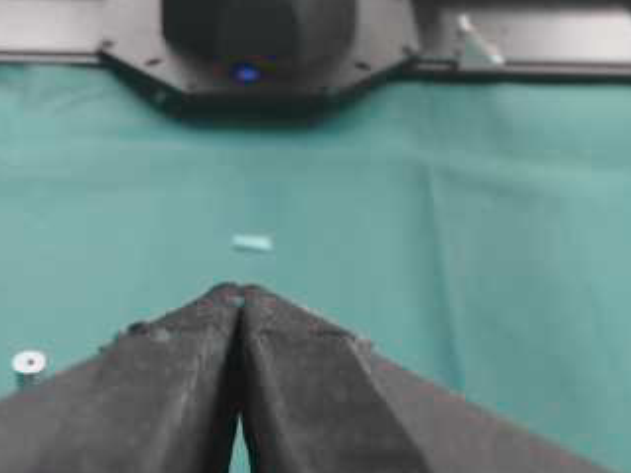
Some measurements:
farther object (point (58, 26) | point (566, 233)) ... point (58, 26)
farther object (point (140, 12) | point (24, 162)) ... point (140, 12)
farther object (point (127, 160) | point (10, 318)) ... point (127, 160)
distance camera to point (16, 229) ... 0.62 m
point-to-point distance point (16, 229)–point (58, 26) ... 0.24 m
point-to-point distance point (24, 162)–point (10, 318) ... 0.13 m
3D dist point (127, 160) to point (566, 233) ... 0.24 m
